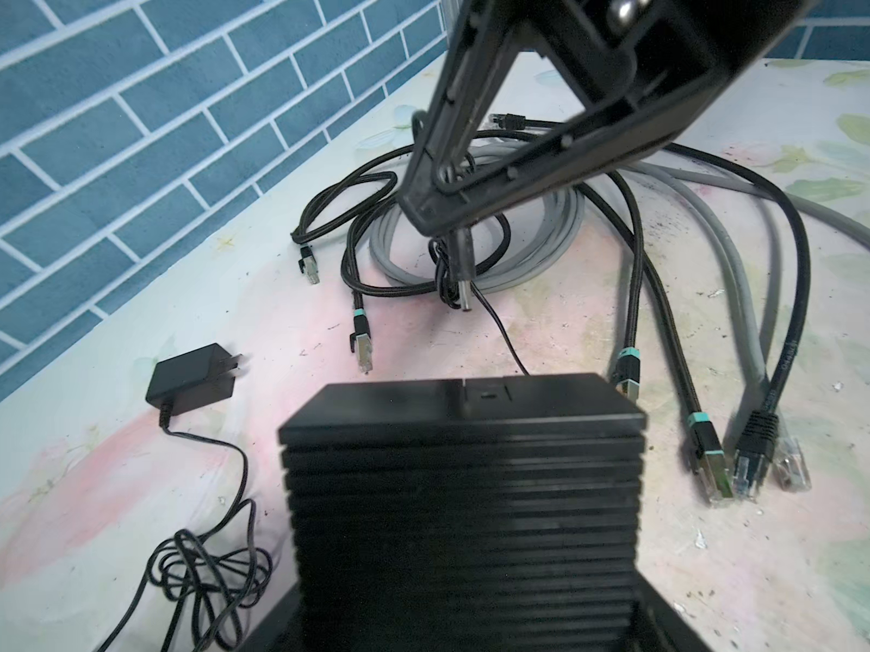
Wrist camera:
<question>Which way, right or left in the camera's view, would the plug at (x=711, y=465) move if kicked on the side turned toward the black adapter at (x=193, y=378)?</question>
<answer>right</answer>
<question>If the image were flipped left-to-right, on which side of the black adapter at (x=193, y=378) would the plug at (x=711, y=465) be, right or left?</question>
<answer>left</answer>
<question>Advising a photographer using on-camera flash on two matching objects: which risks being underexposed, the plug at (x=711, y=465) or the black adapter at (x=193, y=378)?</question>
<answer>the black adapter</answer>
